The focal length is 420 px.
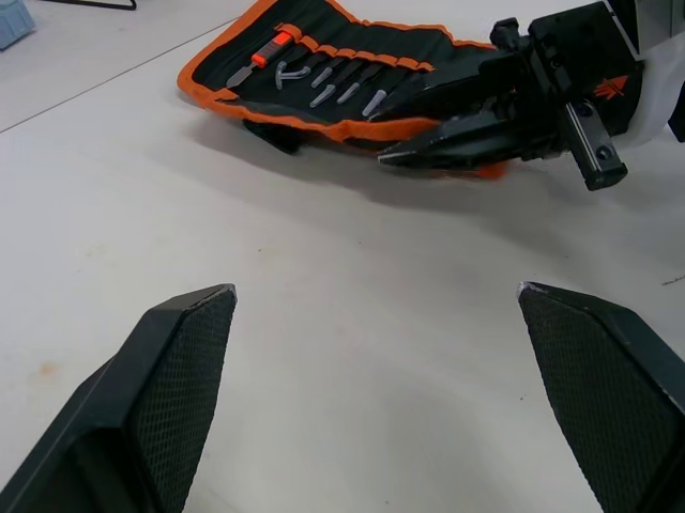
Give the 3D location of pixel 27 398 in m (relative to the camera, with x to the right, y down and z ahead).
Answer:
(-0.111, 0.050, 0.147)

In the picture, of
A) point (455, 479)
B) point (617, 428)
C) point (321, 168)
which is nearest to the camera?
point (617, 428)

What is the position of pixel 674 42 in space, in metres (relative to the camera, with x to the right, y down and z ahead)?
(0.119, -0.077, 0.147)

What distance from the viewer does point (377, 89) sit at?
271 mm

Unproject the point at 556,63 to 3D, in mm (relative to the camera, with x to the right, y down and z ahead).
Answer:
(85, -77, 165)

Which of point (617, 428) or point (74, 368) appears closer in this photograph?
point (617, 428)

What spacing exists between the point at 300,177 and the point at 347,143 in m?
0.040

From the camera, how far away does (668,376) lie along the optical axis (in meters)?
0.060

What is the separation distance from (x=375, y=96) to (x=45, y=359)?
0.724 feet

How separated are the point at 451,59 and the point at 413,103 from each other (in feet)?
0.459

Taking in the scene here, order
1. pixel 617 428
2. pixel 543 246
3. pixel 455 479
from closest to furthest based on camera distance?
pixel 617 428 < pixel 455 479 < pixel 543 246

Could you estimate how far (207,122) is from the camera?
26.9 centimetres

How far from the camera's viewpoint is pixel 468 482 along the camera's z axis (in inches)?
4.85

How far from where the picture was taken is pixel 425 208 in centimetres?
20.9

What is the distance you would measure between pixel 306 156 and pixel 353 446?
161 millimetres

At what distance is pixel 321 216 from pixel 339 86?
4.50 inches

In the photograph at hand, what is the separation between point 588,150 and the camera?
159mm

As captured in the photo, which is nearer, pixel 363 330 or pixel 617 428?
pixel 617 428

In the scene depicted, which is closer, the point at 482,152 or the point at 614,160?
the point at 614,160

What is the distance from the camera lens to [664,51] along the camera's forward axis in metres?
0.150

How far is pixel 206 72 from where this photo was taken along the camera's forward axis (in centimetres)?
28.5

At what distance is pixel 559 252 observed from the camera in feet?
0.613

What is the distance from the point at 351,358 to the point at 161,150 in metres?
0.179
